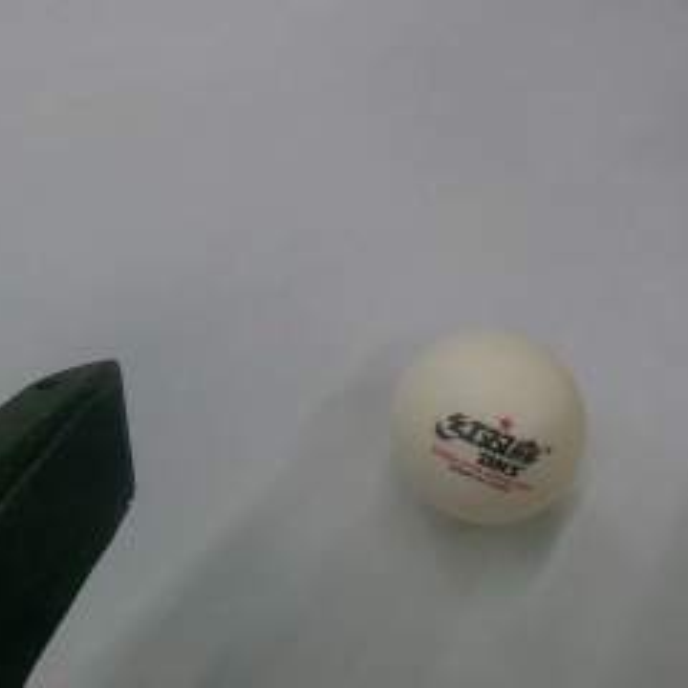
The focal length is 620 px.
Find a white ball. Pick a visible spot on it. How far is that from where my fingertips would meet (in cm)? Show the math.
Where the fingertips would meet: at (408, 385), depth: about 11.4 cm
White ball: at (488, 405), depth: about 11.2 cm
Ahead = object depth - fingertip depth = 11.2 - 11.4 = -0.2 cm
Right of the fingertips: about 1.4 cm
Down from the fingertips: about 0.4 cm
Total distance = sqrt(ahead^2 + right^2 + down^2) = sqrt((-0.2)^2 + 1.4^2 + 0.4^2) = 1.5 cm
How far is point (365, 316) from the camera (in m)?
0.175
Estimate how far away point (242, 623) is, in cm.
12.0
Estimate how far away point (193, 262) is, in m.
0.181
